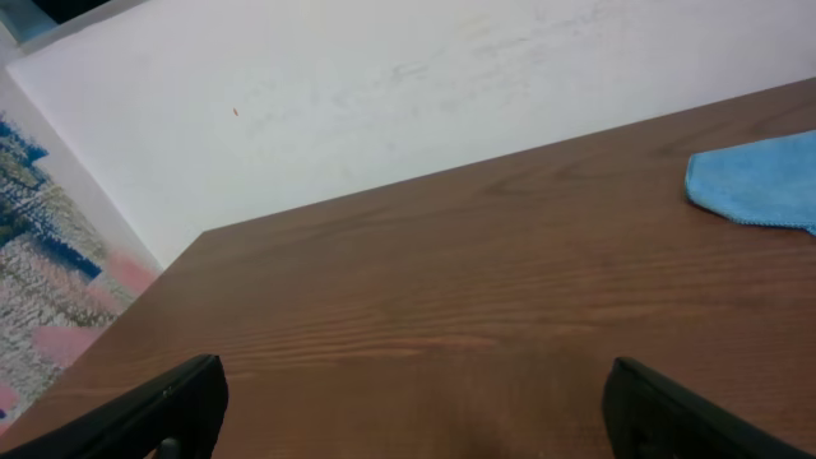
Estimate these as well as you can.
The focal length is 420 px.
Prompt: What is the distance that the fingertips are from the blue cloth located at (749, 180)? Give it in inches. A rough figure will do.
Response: 17 in

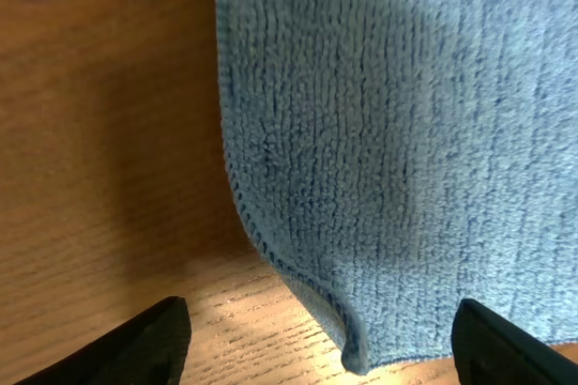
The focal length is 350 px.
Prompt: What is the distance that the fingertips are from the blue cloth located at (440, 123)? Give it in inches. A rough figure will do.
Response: 3 in

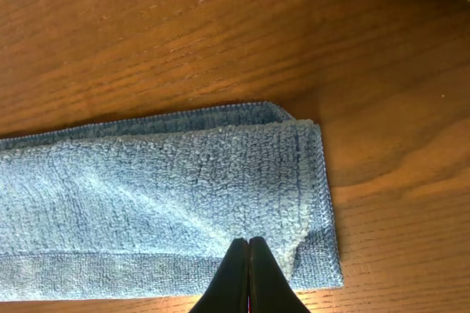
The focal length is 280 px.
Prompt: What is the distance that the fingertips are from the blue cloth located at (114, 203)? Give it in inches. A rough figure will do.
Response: 4 in

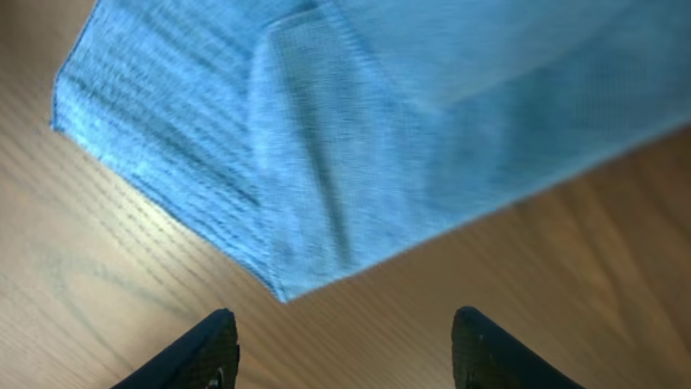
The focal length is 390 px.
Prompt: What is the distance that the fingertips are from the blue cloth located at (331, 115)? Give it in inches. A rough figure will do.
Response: 4 in

